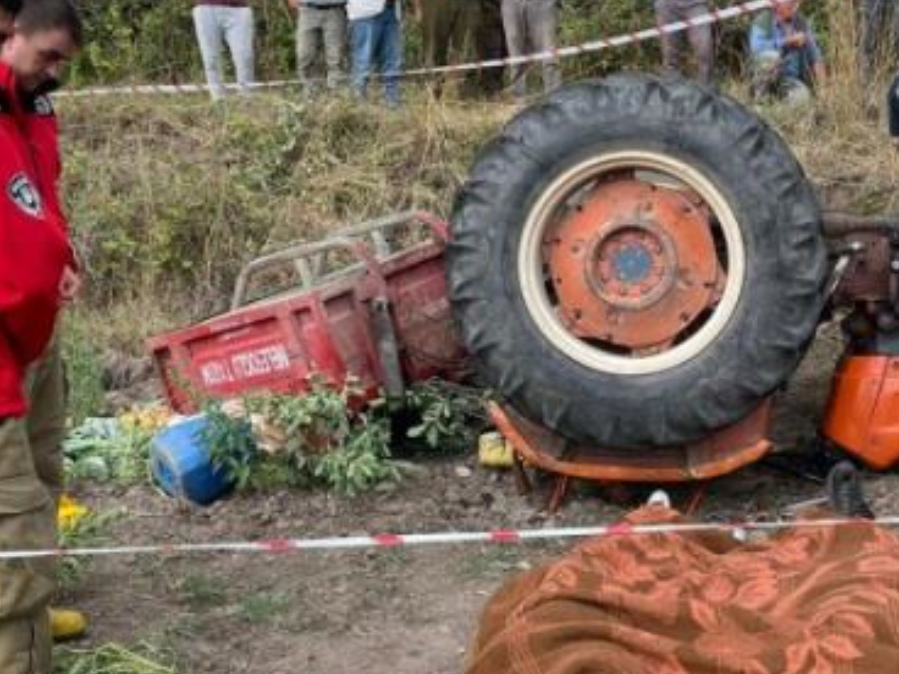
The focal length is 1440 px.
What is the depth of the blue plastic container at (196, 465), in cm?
530.5
